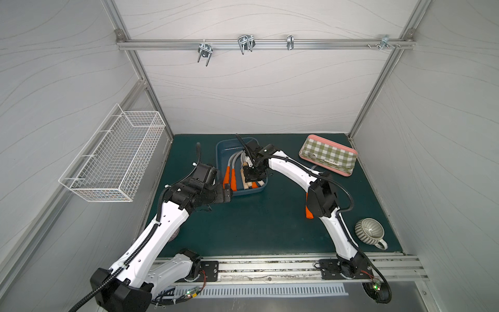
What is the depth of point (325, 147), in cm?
115.5
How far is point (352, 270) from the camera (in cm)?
66.1
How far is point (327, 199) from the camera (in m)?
0.597
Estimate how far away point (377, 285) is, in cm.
72.9
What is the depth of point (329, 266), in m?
0.753
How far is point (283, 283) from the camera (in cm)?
73.2
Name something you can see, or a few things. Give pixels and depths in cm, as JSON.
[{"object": "white vent strip", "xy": [227, 291], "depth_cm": 71.1}, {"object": "pink tray with checkered cloth", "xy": [329, 154], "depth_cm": 113.5}, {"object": "grey ribbed mug", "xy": [370, 230], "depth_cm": 84.9}, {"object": "aluminium base rail", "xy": [330, 268], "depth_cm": 74.9}]
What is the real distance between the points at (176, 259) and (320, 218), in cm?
48.0
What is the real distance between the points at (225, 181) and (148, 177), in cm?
45.9
